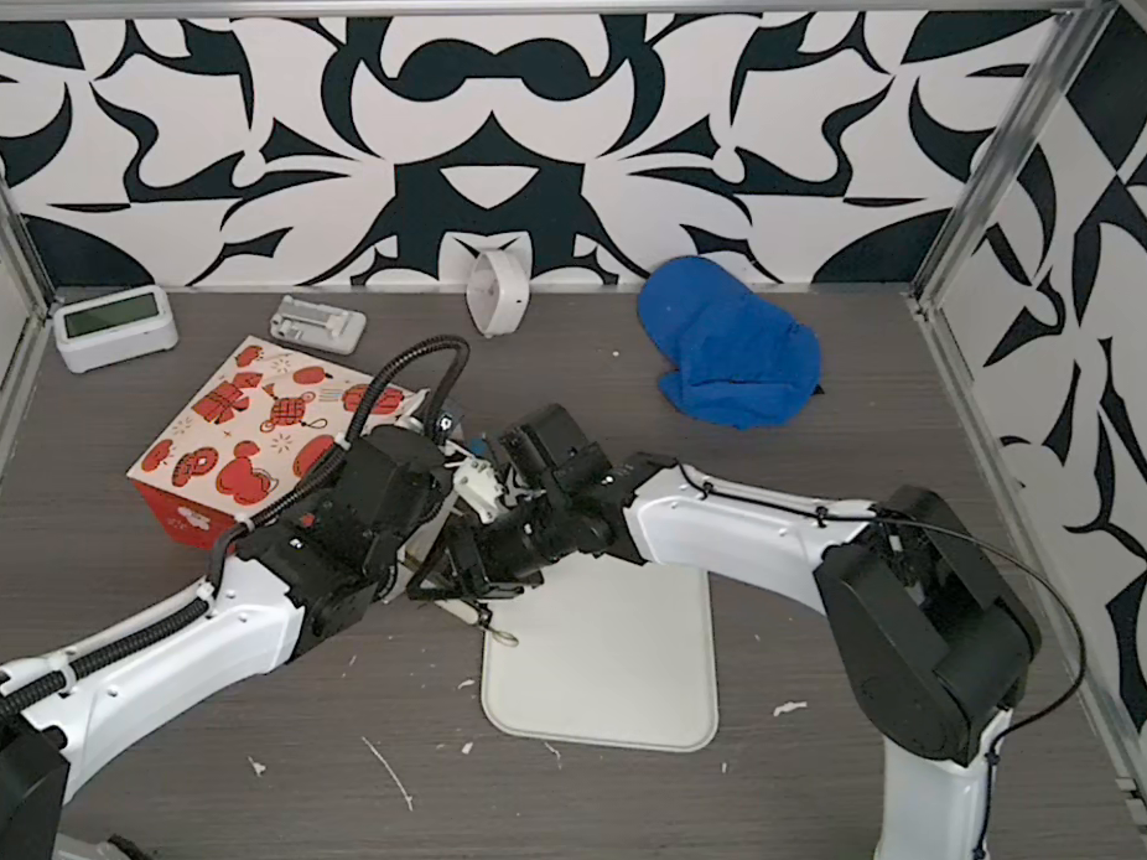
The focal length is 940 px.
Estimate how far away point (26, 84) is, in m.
1.04
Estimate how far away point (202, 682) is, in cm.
54.1
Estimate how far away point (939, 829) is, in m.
0.59
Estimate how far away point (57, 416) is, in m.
1.14
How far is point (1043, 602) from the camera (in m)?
0.98
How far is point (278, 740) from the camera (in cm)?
86.4
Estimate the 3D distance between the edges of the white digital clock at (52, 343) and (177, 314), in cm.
14.9
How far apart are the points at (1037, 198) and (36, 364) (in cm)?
121.6
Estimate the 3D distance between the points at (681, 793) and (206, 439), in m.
0.55
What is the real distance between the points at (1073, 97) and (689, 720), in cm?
78.7
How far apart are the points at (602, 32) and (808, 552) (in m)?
0.66
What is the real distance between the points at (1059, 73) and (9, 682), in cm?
114.1
